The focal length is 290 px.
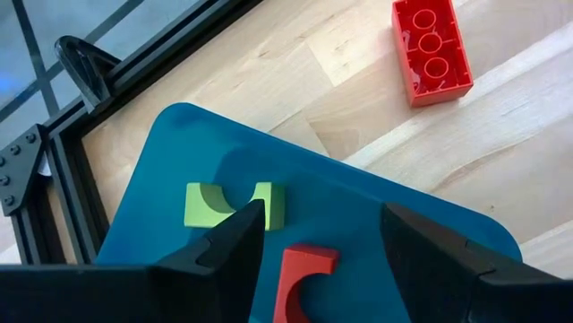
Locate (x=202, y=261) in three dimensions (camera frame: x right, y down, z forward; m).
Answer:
(-0.018, 0.021, 0.062)

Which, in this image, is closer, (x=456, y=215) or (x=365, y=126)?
(x=456, y=215)

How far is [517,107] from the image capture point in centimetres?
17.3

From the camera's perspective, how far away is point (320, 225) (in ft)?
0.640

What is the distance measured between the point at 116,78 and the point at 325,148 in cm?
18.8

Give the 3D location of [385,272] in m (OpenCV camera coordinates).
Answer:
(0.060, 0.067, 0.180)

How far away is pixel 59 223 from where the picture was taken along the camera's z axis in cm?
25.9

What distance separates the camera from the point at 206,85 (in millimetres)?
239

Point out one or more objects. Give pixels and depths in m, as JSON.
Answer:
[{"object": "red three-stud brick", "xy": [430, 48], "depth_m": 0.174}, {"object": "teal tray", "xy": [358, 206], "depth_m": 0.190}, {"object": "red arch", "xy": [292, 266], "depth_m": 0.161}, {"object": "green arch", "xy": [202, 212], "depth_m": 0.184}]

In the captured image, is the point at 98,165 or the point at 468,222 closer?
the point at 468,222

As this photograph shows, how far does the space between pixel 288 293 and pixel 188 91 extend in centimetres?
17.7

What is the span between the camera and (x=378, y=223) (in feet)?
0.607

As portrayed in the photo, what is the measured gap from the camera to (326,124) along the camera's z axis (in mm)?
206

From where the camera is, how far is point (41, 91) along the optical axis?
63.54 inches

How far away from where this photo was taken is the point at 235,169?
0.216 m

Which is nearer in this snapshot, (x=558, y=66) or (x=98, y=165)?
(x=558, y=66)

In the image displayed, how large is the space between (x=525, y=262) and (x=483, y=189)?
0.045m

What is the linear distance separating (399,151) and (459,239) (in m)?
0.123
